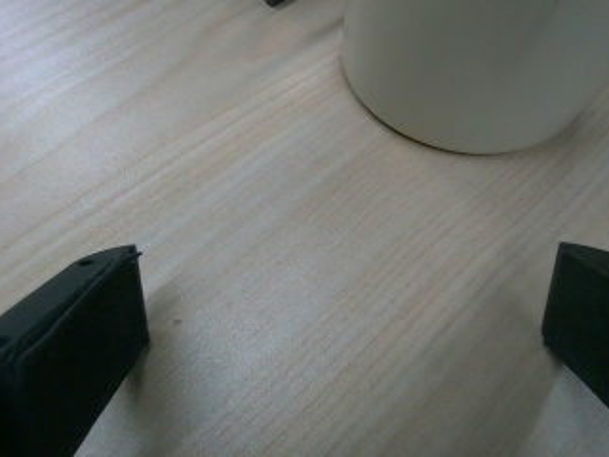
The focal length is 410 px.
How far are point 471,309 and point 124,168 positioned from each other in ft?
0.34

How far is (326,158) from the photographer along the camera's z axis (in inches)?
4.81

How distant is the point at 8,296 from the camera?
10.2 centimetres

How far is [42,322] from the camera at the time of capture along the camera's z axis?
60mm

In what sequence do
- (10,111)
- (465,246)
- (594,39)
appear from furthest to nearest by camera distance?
(10,111)
(465,246)
(594,39)

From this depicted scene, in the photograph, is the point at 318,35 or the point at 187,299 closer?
the point at 187,299

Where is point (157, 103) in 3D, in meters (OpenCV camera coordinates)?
(-0.047, -0.040, 0.132)

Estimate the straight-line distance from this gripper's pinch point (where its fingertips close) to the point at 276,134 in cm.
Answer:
4.3

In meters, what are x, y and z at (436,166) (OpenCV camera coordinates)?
(0.039, -0.018, 0.121)

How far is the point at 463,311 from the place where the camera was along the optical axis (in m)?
0.10

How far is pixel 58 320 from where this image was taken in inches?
2.46

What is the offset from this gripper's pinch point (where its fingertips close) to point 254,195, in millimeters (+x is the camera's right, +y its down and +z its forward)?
(-25, -17, 3)

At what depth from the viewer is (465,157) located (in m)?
0.12

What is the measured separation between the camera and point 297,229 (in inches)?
4.39

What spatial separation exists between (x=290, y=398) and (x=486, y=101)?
0.282 feet

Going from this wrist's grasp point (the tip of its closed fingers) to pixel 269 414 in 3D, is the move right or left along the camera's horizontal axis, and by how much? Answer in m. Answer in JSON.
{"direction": "left", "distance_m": 0.019}

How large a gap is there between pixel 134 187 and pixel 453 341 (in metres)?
0.09

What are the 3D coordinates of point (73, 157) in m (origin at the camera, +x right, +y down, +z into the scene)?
(-0.068, -0.021, 0.122)

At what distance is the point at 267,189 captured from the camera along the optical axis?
117mm

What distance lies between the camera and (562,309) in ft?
0.26

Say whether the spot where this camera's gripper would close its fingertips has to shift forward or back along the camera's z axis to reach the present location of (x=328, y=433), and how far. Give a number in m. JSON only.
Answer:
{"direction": "back", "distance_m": 0.024}

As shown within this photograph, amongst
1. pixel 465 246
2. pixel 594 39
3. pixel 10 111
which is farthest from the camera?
pixel 10 111

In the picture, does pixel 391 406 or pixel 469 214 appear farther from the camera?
pixel 469 214

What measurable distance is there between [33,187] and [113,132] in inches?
1.07

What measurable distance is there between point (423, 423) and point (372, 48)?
0.312 feet

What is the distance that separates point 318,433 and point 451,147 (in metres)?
0.09

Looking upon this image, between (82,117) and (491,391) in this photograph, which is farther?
(82,117)
